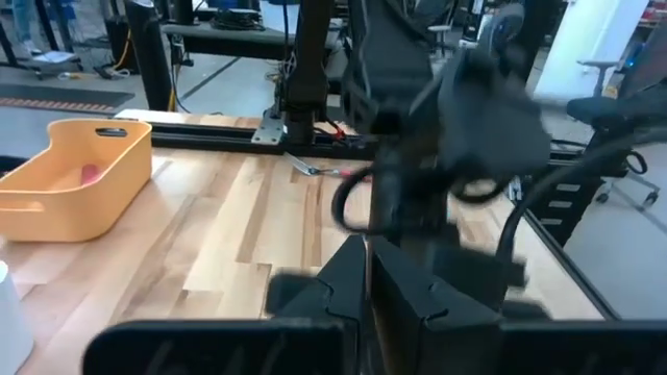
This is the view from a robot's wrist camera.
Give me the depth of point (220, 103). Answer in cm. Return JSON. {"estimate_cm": 319.9}
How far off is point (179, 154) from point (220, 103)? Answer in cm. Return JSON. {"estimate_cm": 283.9}
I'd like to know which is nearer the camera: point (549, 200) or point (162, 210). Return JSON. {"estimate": "point (162, 210)"}
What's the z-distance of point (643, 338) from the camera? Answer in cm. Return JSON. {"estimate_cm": 3.5}
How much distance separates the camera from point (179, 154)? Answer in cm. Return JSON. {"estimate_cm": 59.3}
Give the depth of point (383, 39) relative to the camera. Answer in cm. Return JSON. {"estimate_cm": 27.2}
